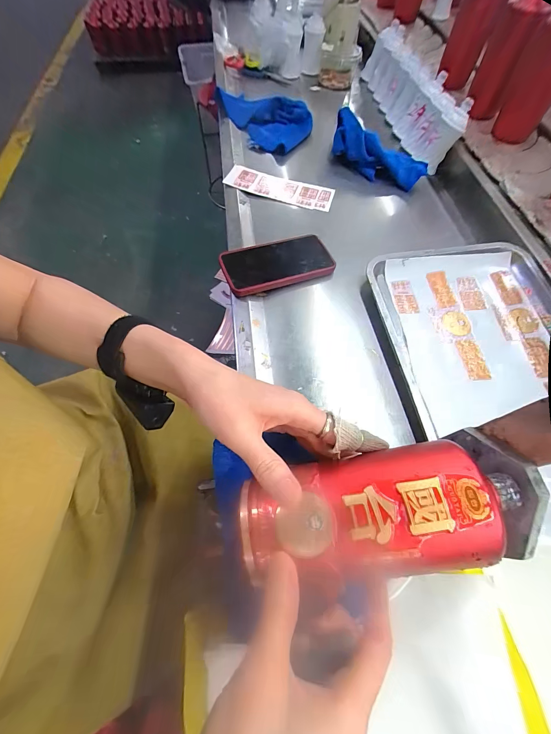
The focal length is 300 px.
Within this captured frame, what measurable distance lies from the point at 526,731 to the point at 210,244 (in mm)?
1682

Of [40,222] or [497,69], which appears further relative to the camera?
[40,222]

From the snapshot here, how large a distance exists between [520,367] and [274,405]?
1.214 ft

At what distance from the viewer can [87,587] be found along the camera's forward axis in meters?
0.264

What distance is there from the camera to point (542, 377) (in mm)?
383

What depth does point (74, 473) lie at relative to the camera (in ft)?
0.680

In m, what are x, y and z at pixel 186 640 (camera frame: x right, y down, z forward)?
(-0.072, 0.223, 0.240)

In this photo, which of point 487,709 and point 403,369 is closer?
point 487,709

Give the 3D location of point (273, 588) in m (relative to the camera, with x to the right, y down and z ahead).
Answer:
(-0.001, 0.131, 0.174)

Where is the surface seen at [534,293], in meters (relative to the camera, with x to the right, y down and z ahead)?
(0.392, -0.111, 0.448)

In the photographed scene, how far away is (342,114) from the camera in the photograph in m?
0.620

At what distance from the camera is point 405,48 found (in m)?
0.771

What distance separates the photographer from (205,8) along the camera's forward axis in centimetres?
178.2

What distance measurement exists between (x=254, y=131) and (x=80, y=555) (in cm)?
83.2

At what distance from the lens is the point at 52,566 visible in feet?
0.843

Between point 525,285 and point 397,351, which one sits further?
point 525,285

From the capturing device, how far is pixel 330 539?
18.7 cm

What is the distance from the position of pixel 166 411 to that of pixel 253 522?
0.143 m

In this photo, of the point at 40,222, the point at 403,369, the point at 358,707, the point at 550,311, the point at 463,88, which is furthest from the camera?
the point at 40,222

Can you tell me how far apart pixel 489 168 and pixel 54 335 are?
81.2 centimetres

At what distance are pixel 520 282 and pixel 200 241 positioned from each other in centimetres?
143.8

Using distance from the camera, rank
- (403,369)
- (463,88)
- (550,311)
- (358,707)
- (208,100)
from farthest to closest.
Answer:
(208,100) → (463,88) → (550,311) → (403,369) → (358,707)

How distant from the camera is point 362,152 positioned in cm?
59.9
